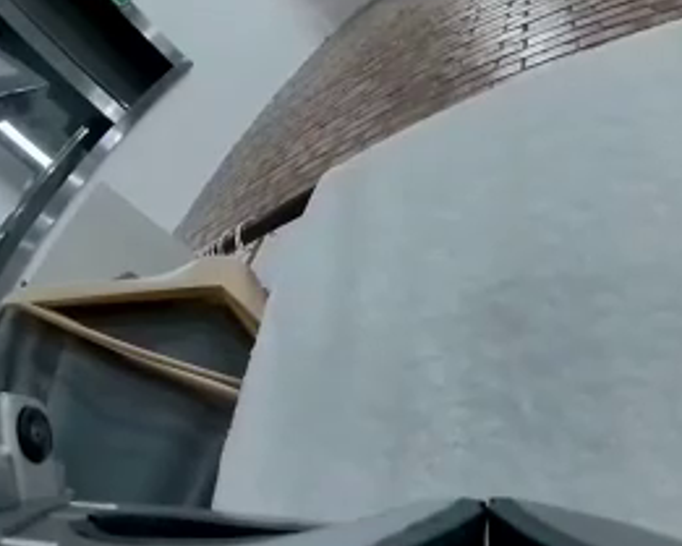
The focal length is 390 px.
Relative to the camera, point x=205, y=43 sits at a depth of 2763 mm.
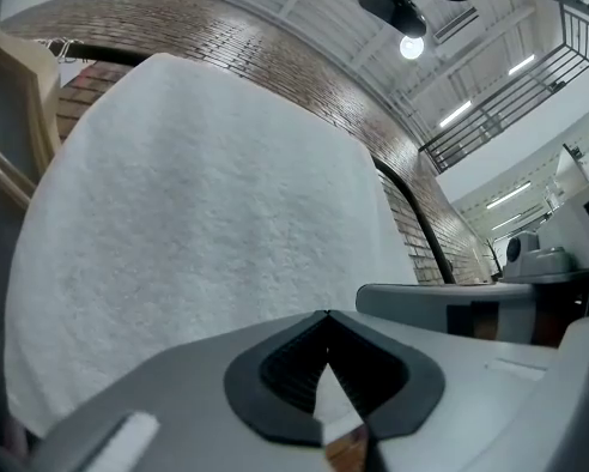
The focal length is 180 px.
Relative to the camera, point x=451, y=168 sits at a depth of 2510 mm.
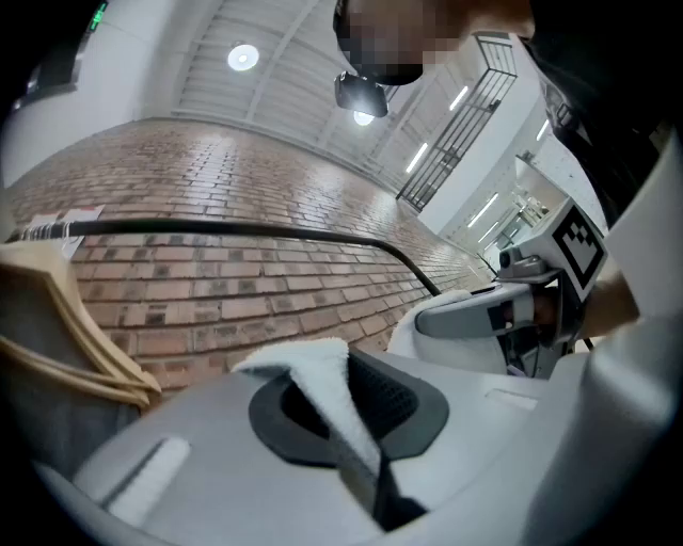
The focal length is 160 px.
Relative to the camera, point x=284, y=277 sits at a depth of 460 mm.
